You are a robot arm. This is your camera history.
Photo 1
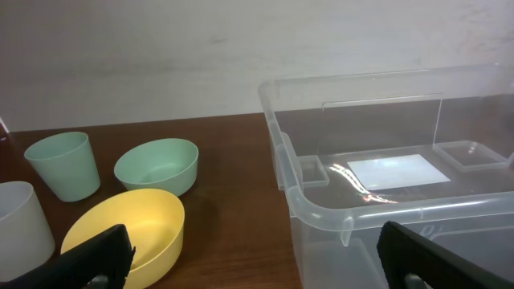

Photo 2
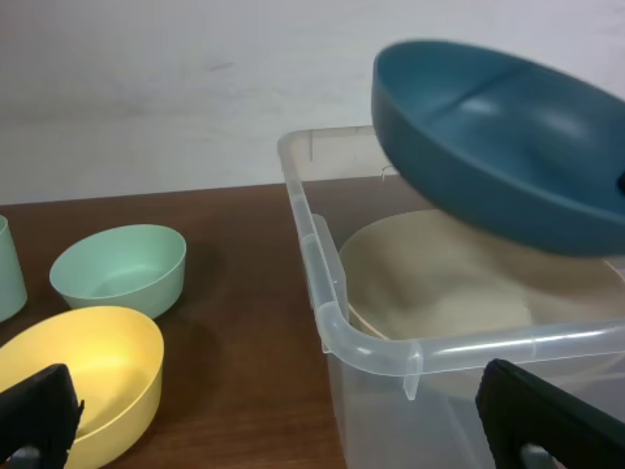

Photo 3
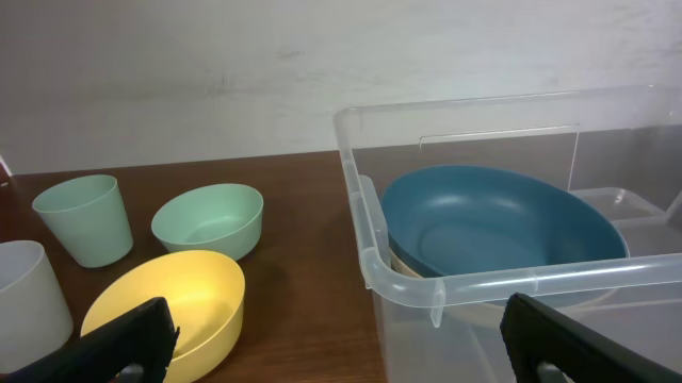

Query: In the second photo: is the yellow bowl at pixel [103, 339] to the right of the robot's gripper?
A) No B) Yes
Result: A)
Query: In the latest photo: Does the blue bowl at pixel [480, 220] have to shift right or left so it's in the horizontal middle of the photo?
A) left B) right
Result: A)
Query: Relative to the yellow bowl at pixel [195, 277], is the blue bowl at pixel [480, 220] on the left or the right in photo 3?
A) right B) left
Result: A)
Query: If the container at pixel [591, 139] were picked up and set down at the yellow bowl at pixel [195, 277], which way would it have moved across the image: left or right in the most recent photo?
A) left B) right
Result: A)
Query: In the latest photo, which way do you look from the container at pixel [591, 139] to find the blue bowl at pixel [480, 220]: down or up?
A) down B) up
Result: A)
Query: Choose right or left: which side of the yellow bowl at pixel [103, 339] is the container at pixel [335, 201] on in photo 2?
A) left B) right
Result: B)
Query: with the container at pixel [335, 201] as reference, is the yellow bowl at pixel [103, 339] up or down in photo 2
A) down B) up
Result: A)
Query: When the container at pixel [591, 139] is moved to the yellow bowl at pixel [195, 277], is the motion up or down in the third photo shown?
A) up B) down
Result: B)
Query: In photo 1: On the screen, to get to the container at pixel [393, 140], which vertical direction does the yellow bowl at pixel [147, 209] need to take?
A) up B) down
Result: A)
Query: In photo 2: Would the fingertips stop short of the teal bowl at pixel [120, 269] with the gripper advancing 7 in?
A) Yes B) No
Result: A)
